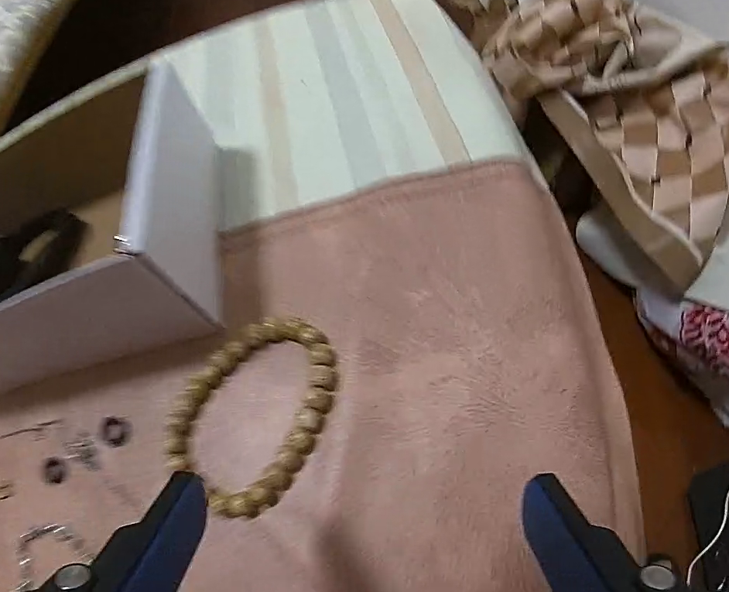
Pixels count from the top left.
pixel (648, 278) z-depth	54 cm
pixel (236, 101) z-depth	28 cm
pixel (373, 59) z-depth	27 cm
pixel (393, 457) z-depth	17 cm
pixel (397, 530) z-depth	16 cm
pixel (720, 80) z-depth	44 cm
